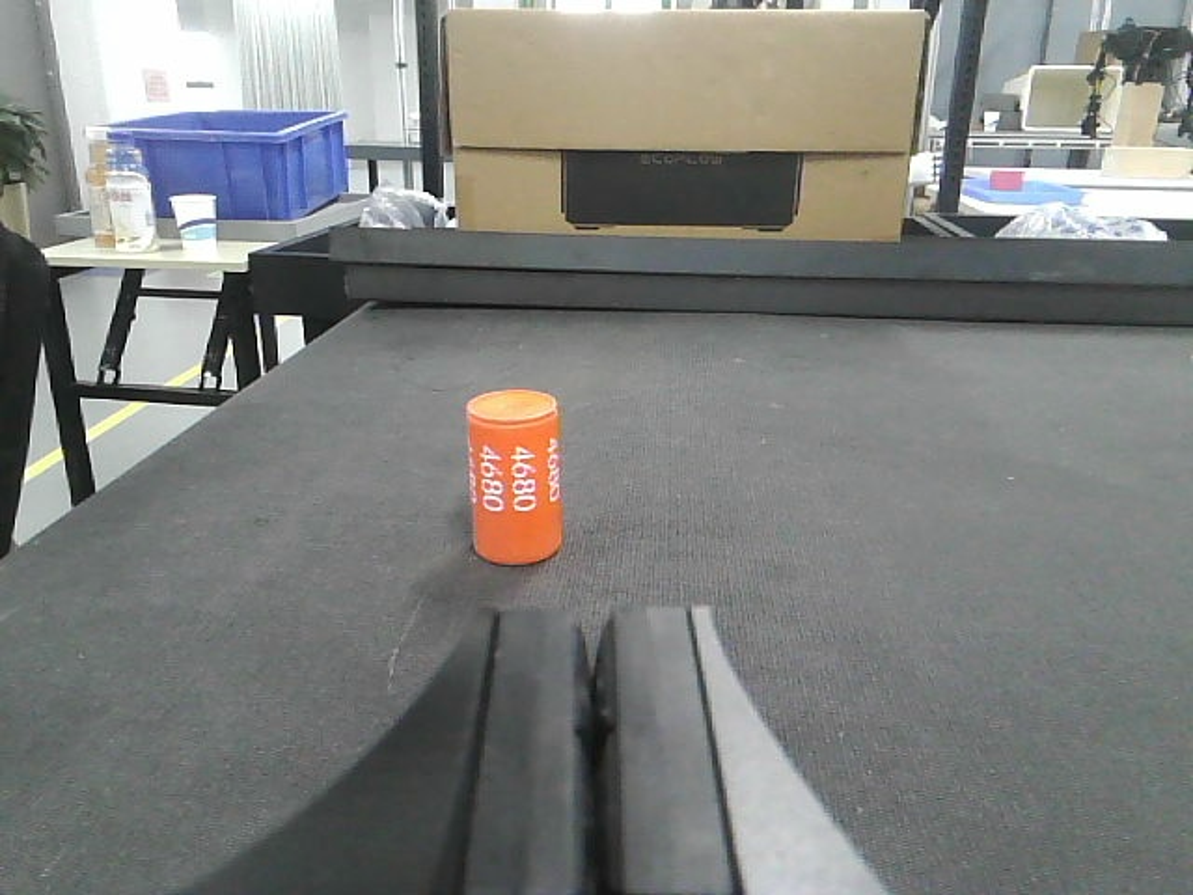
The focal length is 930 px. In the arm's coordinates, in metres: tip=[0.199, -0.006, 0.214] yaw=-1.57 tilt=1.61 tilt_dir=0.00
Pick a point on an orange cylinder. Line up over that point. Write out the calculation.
Orange cylinder: at (513, 478)
Going straight down, the gripper lands: below the image
Gap right in the image ≈ -0.030 m
Gap up in the image ≈ 0.310 m
Image right, in the arm's axes = (cos(yaw), sin(yaw)) = (cos(-1.57), sin(-1.57)) = (0.001, -1.000)
Image up, in the arm's axes = (-sin(yaw), cos(yaw)) = (1.000, 0.001)
Move = gap right * image right + gap up * image up = -0.030 * (0.001, -1.000) + 0.310 * (1.000, 0.001) = (0.310, 0.030) m
New position = tip + move = (0.199, -0.006) + (0.310, 0.030) = (0.509, 0.024) m
Length of the move = sqrt(0.310^2 + 0.030^2) = 0.311 m
Lined up before moving (within 0.02 m)? 0.311 >= 0.02, so no
